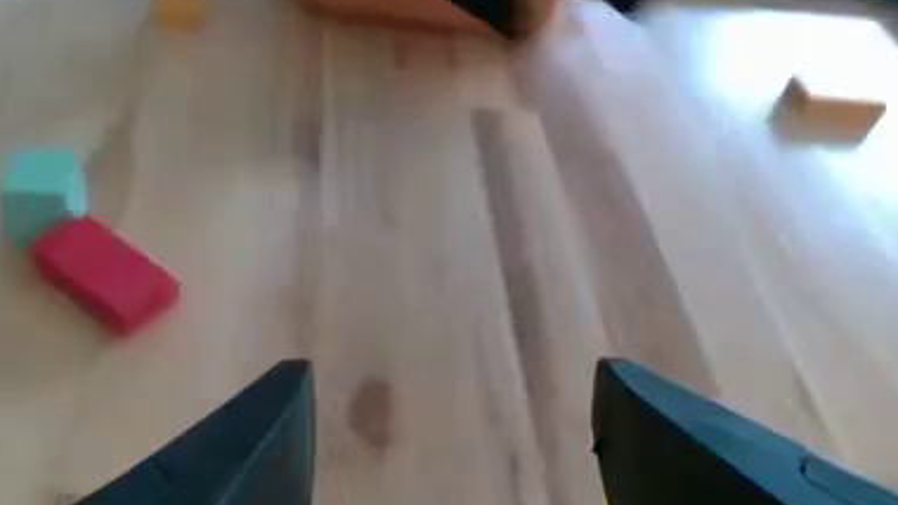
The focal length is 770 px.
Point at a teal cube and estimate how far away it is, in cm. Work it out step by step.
Position in the image: (41, 175)
Edges: (44, 149), (44, 230)
Apparent size = 230 − 149 = 81 px
True size ≈ 3.7 cm
Distance from the camera = focal length × true size / apparent size = 770 × 3.7 / 81 = 35.2 cm
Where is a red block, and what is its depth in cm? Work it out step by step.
Position in the image: (116, 281)
Edges: (78, 303), (127, 243)
Apparent size = √((127 − 78)² + (303 − 243)²) = 77 px
True size ≈ 3.2 cm
Distance from the camera = focal length × true size / apparent size = 770 × 3.2 / 77 = 32.0 cm
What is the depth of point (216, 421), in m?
0.085
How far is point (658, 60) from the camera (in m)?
0.543
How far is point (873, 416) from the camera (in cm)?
33.6
